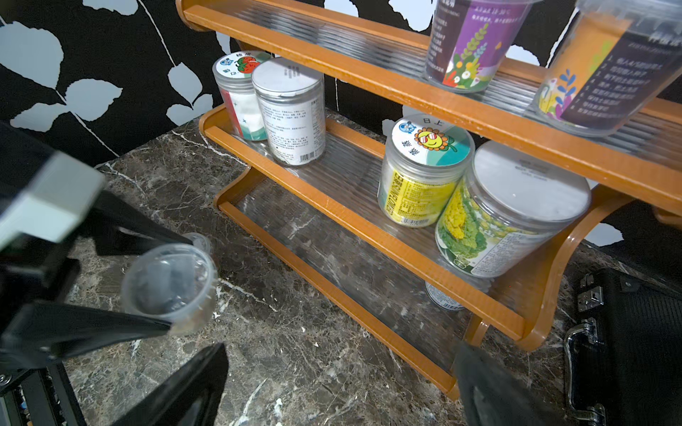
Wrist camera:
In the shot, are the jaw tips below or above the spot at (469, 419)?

Above.

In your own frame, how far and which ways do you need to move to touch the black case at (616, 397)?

Right 0.318 m, then down 0.204 m, then forward 0.099 m.

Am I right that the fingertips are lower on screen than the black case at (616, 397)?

No.

